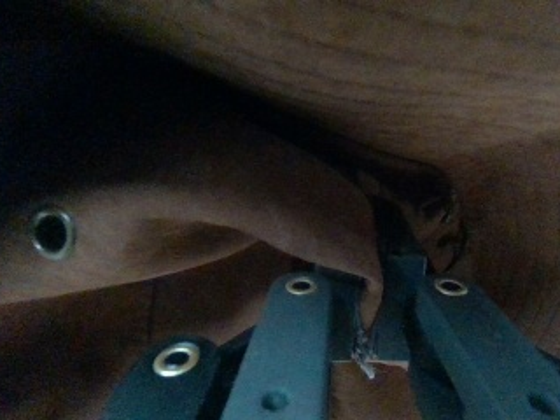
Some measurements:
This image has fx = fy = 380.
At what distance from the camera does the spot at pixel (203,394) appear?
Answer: 5.5 cm.
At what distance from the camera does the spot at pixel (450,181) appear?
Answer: 11.9 cm.
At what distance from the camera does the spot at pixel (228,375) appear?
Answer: 6.4 cm.
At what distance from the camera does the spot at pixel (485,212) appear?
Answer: 12.2 cm.
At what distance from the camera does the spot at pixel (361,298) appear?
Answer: 8.6 cm.
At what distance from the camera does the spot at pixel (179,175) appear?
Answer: 7.9 cm.
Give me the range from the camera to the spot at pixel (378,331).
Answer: 8.8 cm.
